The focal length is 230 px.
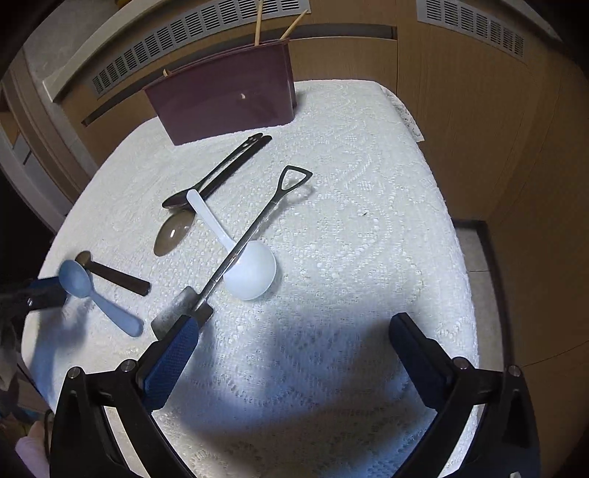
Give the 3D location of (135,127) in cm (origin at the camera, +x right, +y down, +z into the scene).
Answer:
(-43.9, -34.0, 44.7)

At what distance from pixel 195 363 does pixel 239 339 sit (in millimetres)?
32

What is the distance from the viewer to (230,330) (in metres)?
0.121

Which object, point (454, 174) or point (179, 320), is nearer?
point (179, 320)

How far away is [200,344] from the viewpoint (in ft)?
0.387

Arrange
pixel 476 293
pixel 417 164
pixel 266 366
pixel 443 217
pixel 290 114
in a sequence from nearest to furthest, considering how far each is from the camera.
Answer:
pixel 266 366 < pixel 443 217 < pixel 417 164 < pixel 290 114 < pixel 476 293

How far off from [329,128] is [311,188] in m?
0.103

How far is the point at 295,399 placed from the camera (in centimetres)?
9.6

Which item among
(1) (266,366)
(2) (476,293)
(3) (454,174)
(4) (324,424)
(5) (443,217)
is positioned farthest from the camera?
(2) (476,293)

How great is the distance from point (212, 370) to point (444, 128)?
0.579 m

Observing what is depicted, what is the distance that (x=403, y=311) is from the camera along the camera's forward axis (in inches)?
4.39

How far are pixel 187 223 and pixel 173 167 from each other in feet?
0.376

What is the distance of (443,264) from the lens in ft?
0.398

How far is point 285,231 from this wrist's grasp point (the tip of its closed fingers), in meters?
0.055

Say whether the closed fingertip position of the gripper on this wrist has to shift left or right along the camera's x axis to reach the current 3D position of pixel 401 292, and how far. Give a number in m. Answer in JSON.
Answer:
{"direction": "right", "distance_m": 0.061}

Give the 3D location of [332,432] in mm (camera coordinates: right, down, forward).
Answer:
(19, 90, 83)

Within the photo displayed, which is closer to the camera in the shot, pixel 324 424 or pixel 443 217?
pixel 324 424

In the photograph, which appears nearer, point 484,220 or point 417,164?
point 417,164

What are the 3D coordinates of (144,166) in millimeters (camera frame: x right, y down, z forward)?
(-213, -119, 259)

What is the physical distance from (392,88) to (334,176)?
34.3 cm

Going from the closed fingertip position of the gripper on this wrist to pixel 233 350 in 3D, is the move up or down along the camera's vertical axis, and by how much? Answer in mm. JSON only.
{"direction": "down", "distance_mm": 20}

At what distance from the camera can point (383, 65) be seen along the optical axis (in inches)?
11.66

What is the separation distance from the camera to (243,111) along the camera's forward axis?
0.227 m

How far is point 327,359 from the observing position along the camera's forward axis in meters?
0.105

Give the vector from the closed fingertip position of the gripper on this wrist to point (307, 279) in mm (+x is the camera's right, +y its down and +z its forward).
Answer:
(8, -19, 3)

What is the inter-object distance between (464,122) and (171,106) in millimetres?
565

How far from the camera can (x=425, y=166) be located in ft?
0.567
